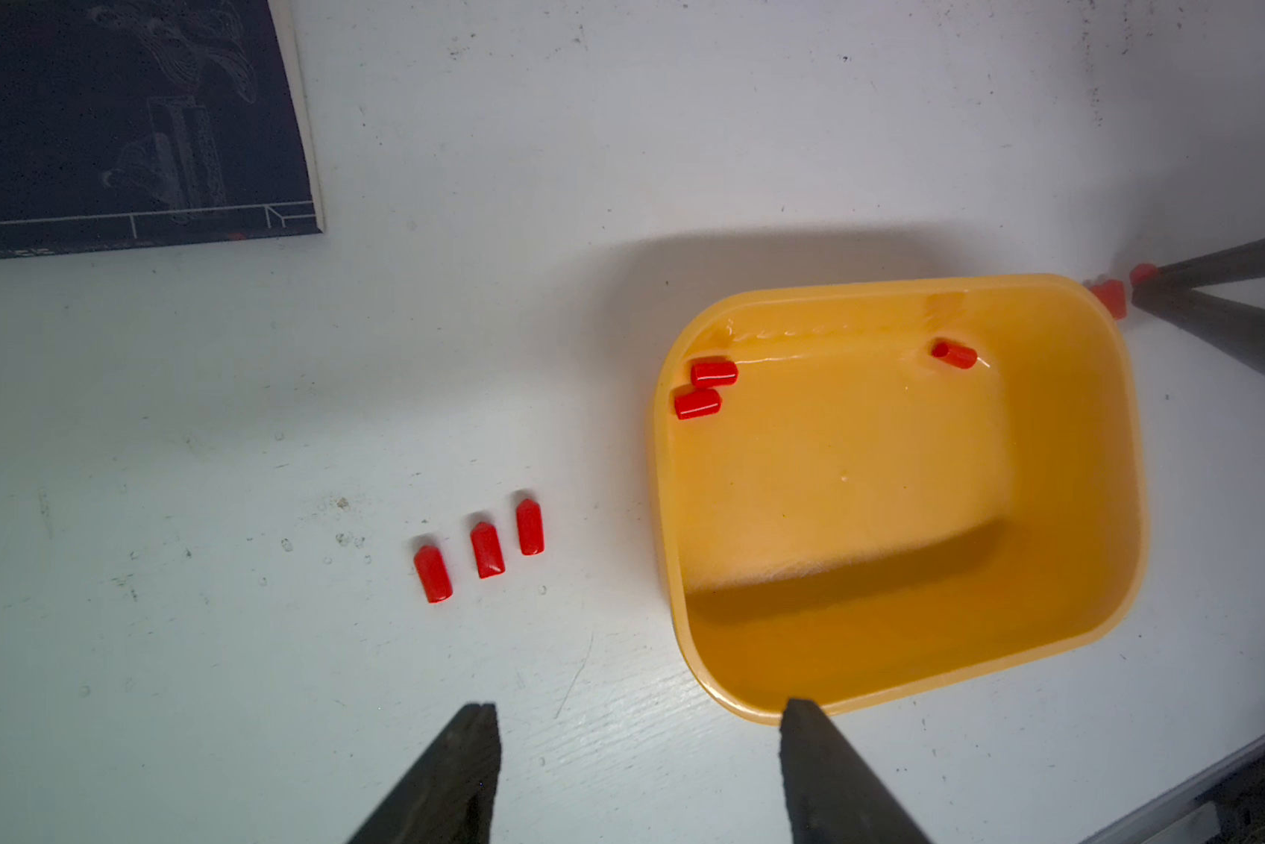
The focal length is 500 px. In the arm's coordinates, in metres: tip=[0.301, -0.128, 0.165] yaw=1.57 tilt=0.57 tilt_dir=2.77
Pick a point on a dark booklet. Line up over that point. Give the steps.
Dark booklet: at (122, 122)
Where the gripper would land: (573, 569)
Offset right in the picture ~ -0.181 m
Offset up in the picture ~ 0.175 m
Picture right, in the arm's axes = (cos(yaw), sin(yaw)) = (cos(1.57), sin(1.57)) = (0.001, 1.000)
Picture up, in the arm's axes = (-sin(yaw), cos(yaw)) = (-1.000, 0.001)
Move = offset right * picture right + offset up * picture up = -0.181 * (0.001, 1.000) + 0.175 * (-1.000, 0.001) = (-0.175, -0.181) m
Goal = tip + move = (0.301, -0.128) + (-0.175, -0.181) = (0.126, -0.309) m
Length of the move = sqrt((-0.175)**2 + (-0.181)**2) = 0.252 m
Already lined up (within 0.02 m)? 0.252 >= 0.02, so no
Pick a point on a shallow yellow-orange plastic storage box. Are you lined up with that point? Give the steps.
Shallow yellow-orange plastic storage box: at (902, 527)
Where the gripper would land: (573, 569)
Offset right in the picture ~ 0.187 m
Offset up in the picture ~ 0.015 m
Picture right, in the arm's axes = (cos(yaw), sin(yaw)) = (cos(1.57), sin(1.57)) = (0.001, 1.000)
Picture up, in the arm's axes = (-sin(yaw), cos(yaw)) = (-1.000, 0.001)
Move = offset right * picture right + offset up * picture up = 0.187 * (0.001, 1.000) + 0.015 * (-1.000, 0.001) = (-0.015, 0.187) m
Goal = tip + move = (0.301, -0.128) + (-0.015, 0.187) = (0.286, 0.059) m
Length of the move = sqrt((-0.015)**2 + 0.187**2) = 0.188 m
Lined up (within 0.02 m)? 0.188 >= 0.02, so no
